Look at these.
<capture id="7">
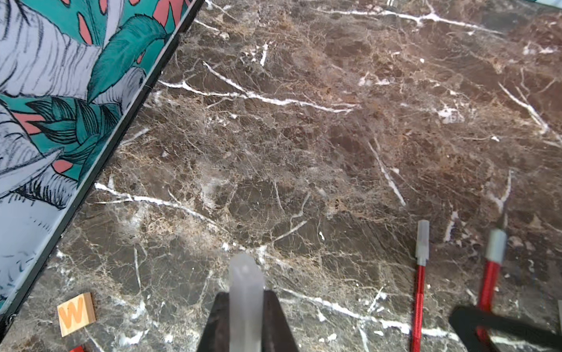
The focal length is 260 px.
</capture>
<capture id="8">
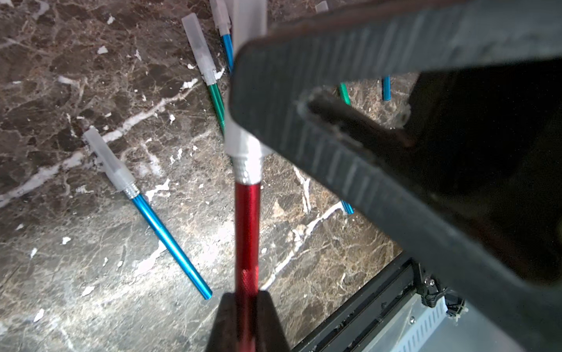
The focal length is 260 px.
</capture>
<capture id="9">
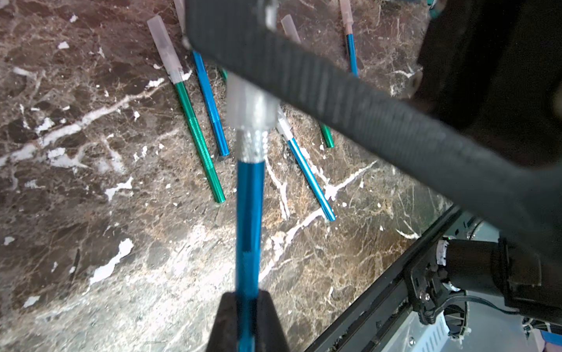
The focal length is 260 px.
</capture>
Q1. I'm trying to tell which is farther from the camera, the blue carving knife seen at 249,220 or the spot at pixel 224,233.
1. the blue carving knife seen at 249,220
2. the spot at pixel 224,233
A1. 2.

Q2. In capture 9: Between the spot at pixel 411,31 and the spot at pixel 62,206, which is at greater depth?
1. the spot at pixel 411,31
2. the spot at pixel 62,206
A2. 1.

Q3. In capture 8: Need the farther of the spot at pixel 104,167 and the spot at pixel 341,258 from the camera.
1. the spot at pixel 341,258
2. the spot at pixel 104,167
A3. 1.

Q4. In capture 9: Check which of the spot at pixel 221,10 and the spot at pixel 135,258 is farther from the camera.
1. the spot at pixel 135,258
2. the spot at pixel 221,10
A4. 1.

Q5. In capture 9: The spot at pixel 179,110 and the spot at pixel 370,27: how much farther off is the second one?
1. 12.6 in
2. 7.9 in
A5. 2.

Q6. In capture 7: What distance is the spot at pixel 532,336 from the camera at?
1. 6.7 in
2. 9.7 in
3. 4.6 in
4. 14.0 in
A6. 1.

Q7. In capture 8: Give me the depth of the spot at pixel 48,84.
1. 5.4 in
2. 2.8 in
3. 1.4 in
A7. 1.

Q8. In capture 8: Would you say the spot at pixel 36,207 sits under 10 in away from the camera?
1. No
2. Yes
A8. 2.

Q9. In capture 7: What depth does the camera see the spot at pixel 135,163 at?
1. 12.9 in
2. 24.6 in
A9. 1.

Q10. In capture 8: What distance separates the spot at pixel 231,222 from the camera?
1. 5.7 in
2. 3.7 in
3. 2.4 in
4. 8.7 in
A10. 4.

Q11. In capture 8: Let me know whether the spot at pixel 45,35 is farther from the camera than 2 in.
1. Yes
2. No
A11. 1.

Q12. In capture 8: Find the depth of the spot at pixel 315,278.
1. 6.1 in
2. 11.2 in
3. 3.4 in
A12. 2.

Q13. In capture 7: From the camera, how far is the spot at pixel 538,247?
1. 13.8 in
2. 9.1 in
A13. 1.

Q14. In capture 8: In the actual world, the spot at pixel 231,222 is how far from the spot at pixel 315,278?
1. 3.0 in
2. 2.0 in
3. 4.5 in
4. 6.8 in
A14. 3.

